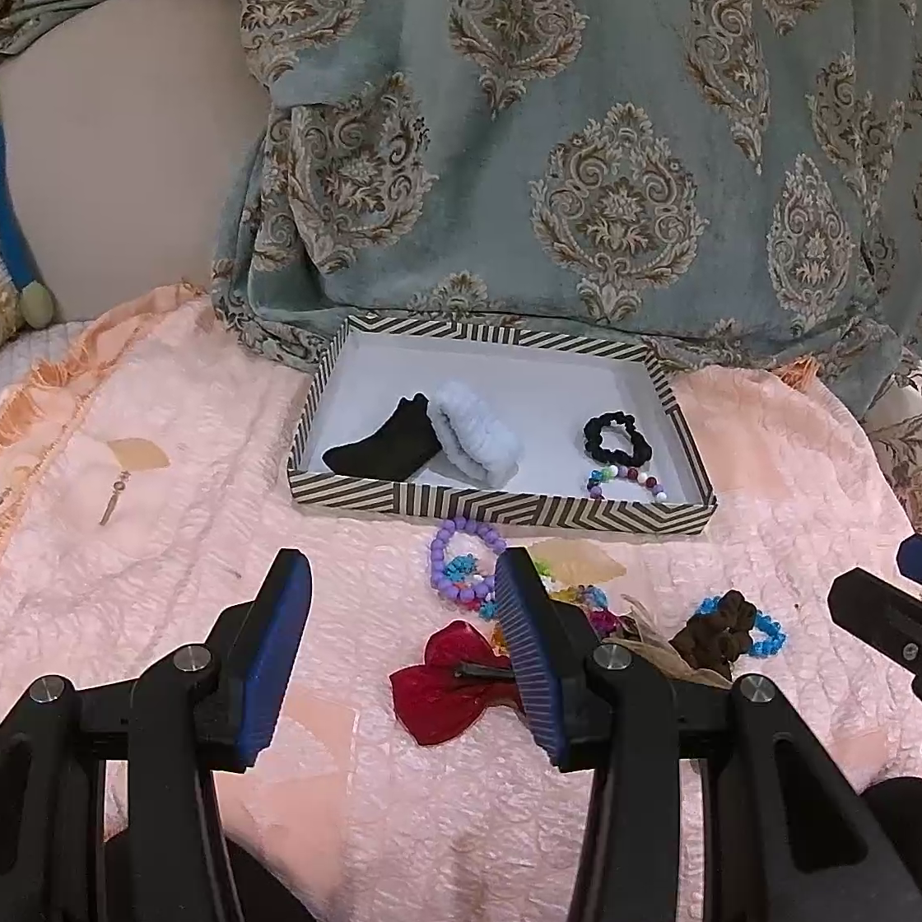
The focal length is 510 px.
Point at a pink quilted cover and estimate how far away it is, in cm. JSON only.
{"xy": [406, 842], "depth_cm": 19.2}
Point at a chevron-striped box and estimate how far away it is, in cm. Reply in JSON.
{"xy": [543, 381], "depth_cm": 49.8}
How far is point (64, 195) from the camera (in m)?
0.57
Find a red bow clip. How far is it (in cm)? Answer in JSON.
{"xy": [443, 693], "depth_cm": 24.4}
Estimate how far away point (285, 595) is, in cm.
9.7
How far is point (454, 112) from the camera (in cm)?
45.4
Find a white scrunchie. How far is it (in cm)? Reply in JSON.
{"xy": [479, 444], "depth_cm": 38.2}
